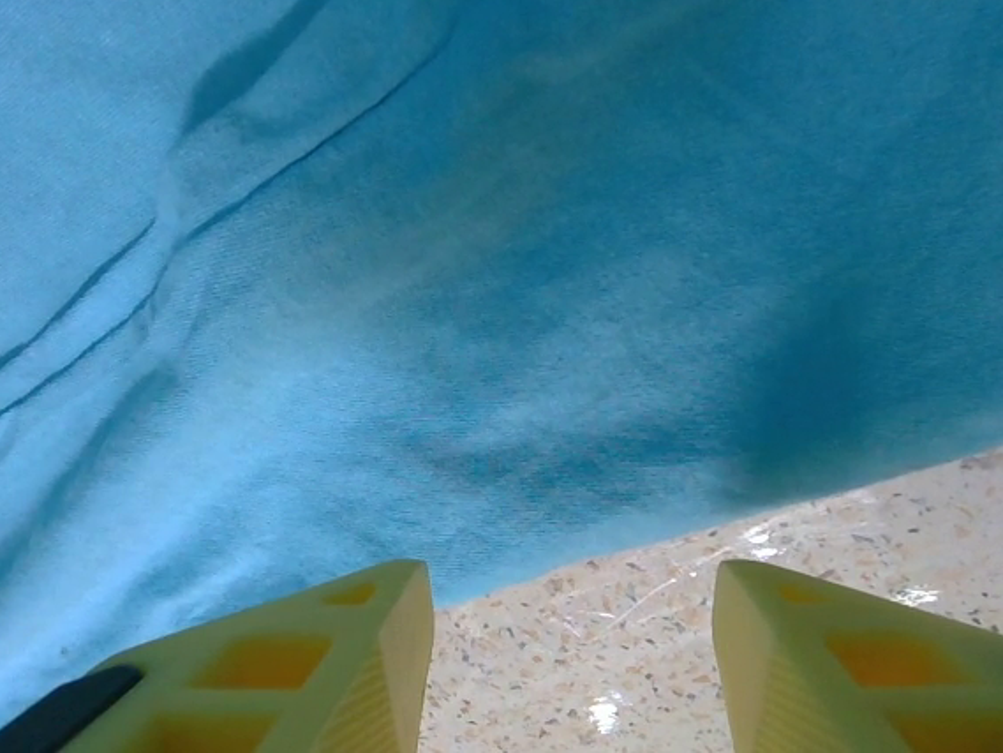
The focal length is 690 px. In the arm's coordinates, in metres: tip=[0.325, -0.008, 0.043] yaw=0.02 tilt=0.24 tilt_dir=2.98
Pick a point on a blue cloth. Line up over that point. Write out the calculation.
Blue cloth: at (490, 242)
Going straight down, the gripper lands at: (612, 466)
Offset right in the picture ≈ -0.019 m
Offset up in the picture ≈ 0.039 m
Picture right, in the arm's axes = (cos(yaw), sin(yaw)) = (cos(0.02), sin(0.02)) = (1.000, 0.020)
Picture up, in the arm's axes = (-sin(yaw), cos(yaw)) = (-0.020, 1.000)
Move = offset right × picture right + offset up × picture up = -0.019 × (1.000, 0.020) + 0.039 × (-0.020, 1.000) = (-0.020, 0.039) m
New position = tip + move = (0.325, -0.008) + (-0.020, 0.039) = (0.305, 0.031) m
Length of the move = √((-0.020)² + 0.039²) = 0.044 m
Lined up before the move (within 0.02 m)? 0.044 ≥ 0.02, so no
